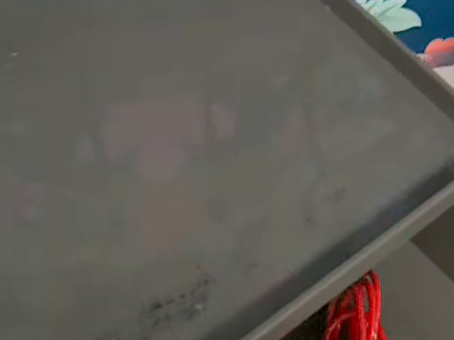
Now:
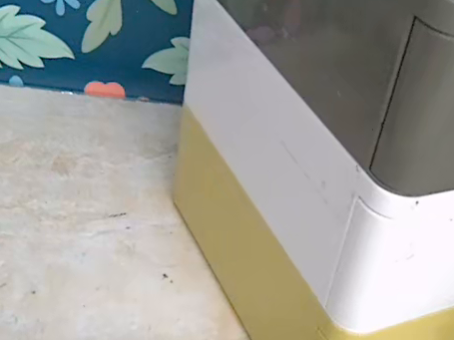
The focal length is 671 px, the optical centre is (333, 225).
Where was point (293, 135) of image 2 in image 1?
out of view
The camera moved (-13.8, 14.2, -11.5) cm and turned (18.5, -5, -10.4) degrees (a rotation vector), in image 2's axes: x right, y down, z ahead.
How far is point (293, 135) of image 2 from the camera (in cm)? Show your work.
Same point in image 1: out of view, so can't triangulate
Estimated depth ≈ 30.1 cm
